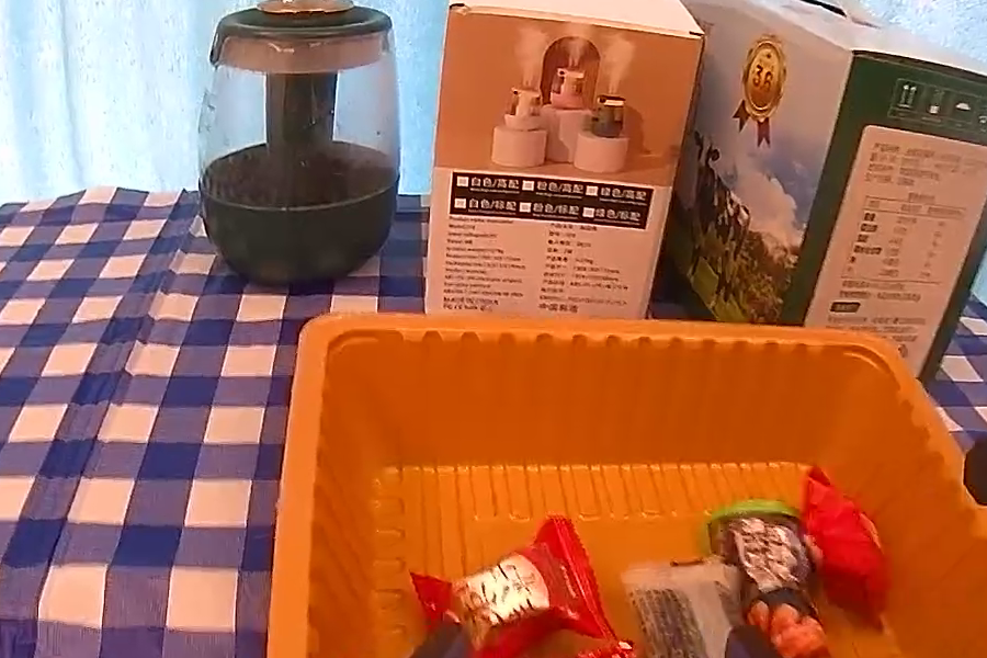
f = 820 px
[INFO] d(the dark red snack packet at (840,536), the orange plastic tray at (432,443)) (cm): 18.1
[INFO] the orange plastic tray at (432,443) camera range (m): 0.356
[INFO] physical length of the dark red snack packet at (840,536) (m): 0.072
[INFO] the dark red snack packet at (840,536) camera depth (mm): 333
